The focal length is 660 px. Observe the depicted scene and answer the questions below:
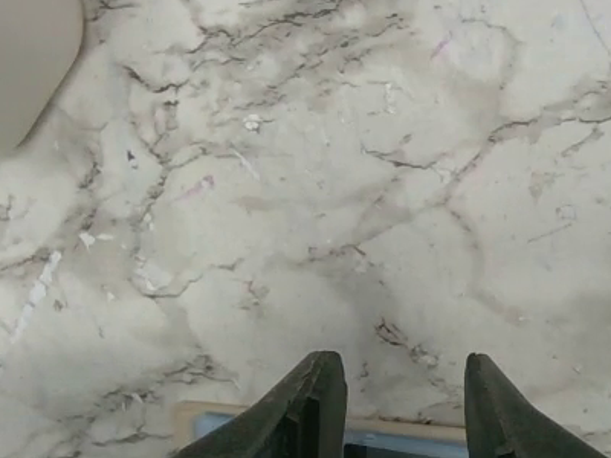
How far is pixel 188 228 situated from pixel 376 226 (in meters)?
0.086

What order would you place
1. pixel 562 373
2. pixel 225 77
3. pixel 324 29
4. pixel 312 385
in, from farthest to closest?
pixel 225 77 → pixel 324 29 → pixel 562 373 → pixel 312 385

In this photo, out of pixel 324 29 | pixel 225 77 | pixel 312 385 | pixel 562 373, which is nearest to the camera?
pixel 312 385

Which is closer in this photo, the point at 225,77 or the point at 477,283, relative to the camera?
the point at 477,283

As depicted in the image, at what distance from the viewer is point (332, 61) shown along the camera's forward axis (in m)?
0.263

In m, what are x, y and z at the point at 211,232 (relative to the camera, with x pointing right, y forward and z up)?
(-0.039, 0.296, -0.002)

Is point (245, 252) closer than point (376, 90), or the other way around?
point (376, 90)

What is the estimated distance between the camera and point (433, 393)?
0.858 feet

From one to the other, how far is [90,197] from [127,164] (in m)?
0.026

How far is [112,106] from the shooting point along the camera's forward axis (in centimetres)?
30.8

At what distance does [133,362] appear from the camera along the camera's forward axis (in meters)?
0.323

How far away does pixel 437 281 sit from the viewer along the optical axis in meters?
0.255

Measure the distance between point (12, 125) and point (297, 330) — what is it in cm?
14.7

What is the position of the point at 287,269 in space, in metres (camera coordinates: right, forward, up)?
(-0.006, 0.282, -0.017)

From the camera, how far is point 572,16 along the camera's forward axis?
223 millimetres

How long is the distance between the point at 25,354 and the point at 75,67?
0.467 feet

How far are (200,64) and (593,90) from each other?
156mm

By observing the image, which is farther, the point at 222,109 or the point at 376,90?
the point at 222,109

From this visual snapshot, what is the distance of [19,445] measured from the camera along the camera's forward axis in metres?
0.361

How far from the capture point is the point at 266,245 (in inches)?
11.22

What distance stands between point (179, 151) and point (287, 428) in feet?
0.701

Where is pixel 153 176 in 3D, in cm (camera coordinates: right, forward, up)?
(-6.4, 30.4, 2.2)

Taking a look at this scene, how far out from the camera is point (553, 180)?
231 millimetres
